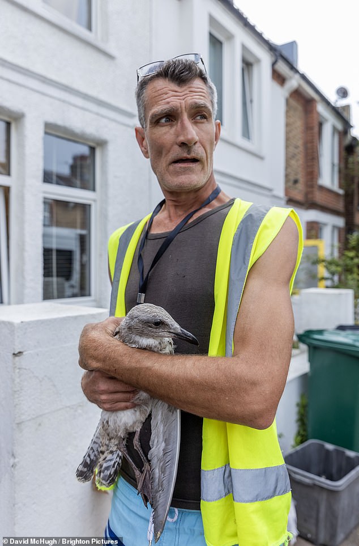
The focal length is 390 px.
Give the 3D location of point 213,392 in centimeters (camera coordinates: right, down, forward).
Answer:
(11, 38, 126)

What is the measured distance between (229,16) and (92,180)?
17.1 feet

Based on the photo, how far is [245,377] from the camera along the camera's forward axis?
1.24 m

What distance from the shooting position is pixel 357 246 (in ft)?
38.0

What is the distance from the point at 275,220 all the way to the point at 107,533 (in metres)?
1.58

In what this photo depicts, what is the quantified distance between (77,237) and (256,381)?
16.9 ft

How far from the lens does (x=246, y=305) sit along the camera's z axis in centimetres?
134

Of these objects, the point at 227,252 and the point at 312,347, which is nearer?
the point at 227,252

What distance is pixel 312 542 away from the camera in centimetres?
333

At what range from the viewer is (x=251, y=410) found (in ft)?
4.08

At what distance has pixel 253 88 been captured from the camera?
382 inches

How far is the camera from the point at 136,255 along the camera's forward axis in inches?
72.7

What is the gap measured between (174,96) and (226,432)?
137 cm

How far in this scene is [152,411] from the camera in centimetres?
144

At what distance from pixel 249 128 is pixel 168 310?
366 inches

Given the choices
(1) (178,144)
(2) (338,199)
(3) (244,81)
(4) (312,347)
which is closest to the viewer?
(1) (178,144)

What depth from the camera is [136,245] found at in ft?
6.18

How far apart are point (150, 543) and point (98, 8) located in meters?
6.73

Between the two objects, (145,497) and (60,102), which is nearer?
(145,497)

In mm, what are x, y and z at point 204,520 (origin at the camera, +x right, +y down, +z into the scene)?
(87, 868, 1380)

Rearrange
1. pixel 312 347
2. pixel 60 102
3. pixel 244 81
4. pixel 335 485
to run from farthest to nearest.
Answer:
pixel 244 81 → pixel 60 102 → pixel 312 347 → pixel 335 485

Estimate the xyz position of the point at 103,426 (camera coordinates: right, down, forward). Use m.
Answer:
(-0.29, 0.59, 1.52)

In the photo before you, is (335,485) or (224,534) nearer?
(224,534)
